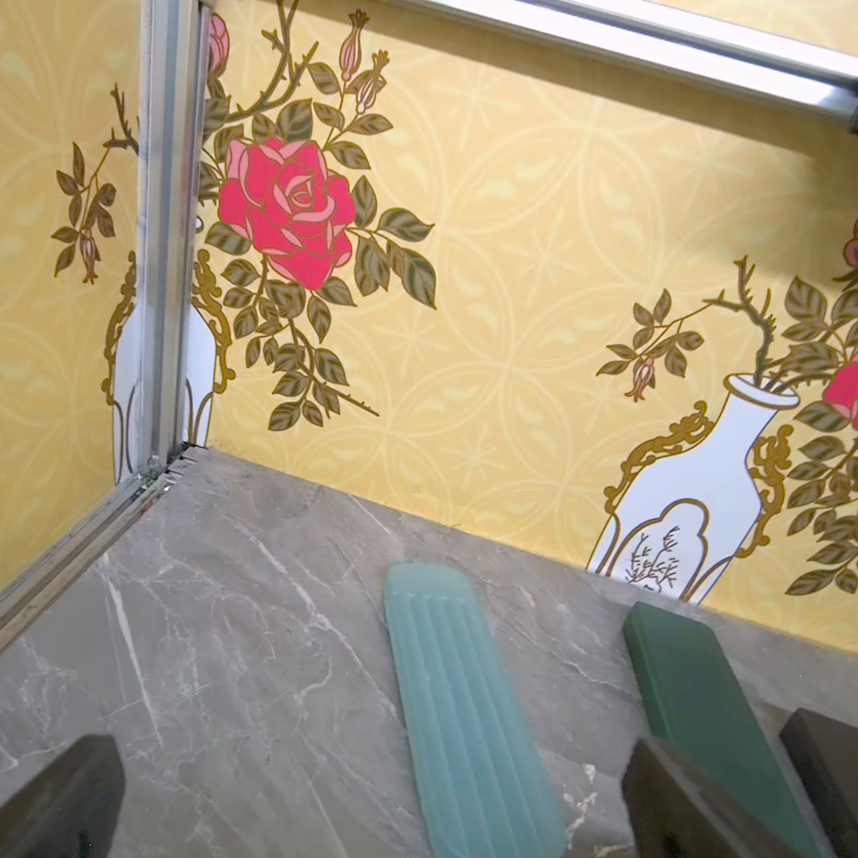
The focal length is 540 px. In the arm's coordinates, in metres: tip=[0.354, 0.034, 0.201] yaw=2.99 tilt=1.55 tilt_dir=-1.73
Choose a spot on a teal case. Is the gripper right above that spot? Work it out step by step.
Teal case: at (495, 820)
Going straight down, the gripper lands: below the image
Error right in the image ≈ 0.118 m
Error up in the image ≈ 0.117 m
Image right, in the arm's axes = (cos(yaw), sin(yaw)) = (cos(2.99), sin(2.99)) = (-0.989, 0.151)
Image up, in the arm's axes = (-sin(yaw), cos(yaw)) = (-0.151, -0.989)
Move = error right * image right + error up * image up = 0.118 * (-0.989, 0.151) + 0.117 * (-0.151, -0.989) = (-0.134, -0.098) m
Target = tip + move = (0.354, 0.034) + (-0.134, -0.098) = (0.220, -0.064) m
Distance to move = sqrt((-0.134)^2 + (-0.098)^2) = 0.166 m
Lined up (within 0.02 m)? 0.166 >= 0.02, so no
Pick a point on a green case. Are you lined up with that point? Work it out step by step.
Green case: at (691, 693)
Going straight down, the gripper lands: below the image
Error right in the image ≈ 0.282 m
Error up in the image ≈ 0.210 m
Image right, in the arm's axes = (cos(yaw), sin(yaw)) = (cos(2.99), sin(2.99)) = (-0.989, 0.151)
Image up, in the arm's axes = (-sin(yaw), cos(yaw)) = (-0.151, -0.989)
Move = error right * image right + error up * image up = 0.282 * (-0.989, 0.151) + 0.210 * (-0.151, -0.989) = (-0.311, -0.165) m
Target = tip + move = (0.354, 0.034) + (-0.311, -0.165) = (0.043, -0.131) m
Distance to move = sqrt((-0.311)^2 + (-0.165)^2) = 0.352 m
Lined up (within 0.02 m)? 0.352 >= 0.02, so no
